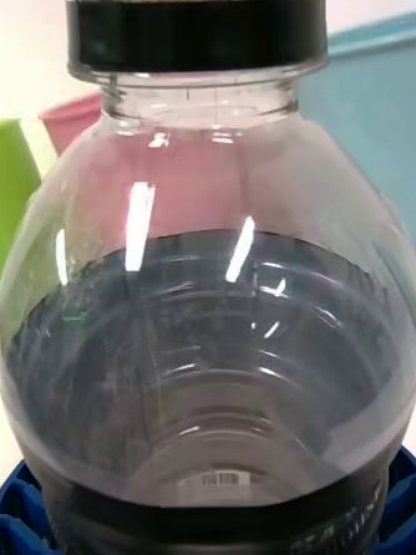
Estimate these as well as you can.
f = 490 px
1. Is the spot at pixel column 409, row 103 at less than 12cm from the camera? Reply YES or NO.
NO.
2. Please tell me the depth of the spot at pixel column 378, row 125 as seen from the camera. In centimetres, please. Leave out the unit.
26
3. how far the spot at pixel column 409, row 103 from the spot at pixel column 23, row 194
In centimetres, please. Leave out the unit.
32
